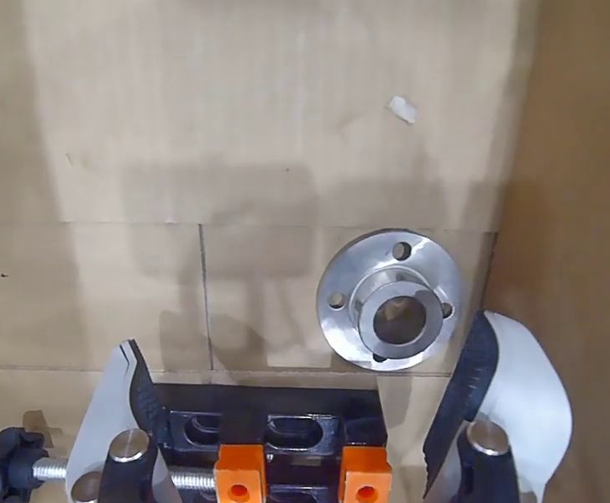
<question>What distance is the flange seen at 391,311 from the camera at? Give it in mm. Just the number.</question>
<answer>153</answer>
<question>How far into the scene is pixel 480,172, counting from the camera? Give it in mm. Just the number.</question>
<answer>151</answer>
<question>Is distance camera to pixel 170,103 smaller than 100 millimetres?</question>
<answer>No</answer>
<question>Compute the depth of pixel 545,415 in camera coordinates. Give it in mm. Just the number.</question>
<answer>83</answer>
<question>How far from the camera would you say pixel 362,418 is? Give it in mm. Just the number.</question>
<answer>158</answer>
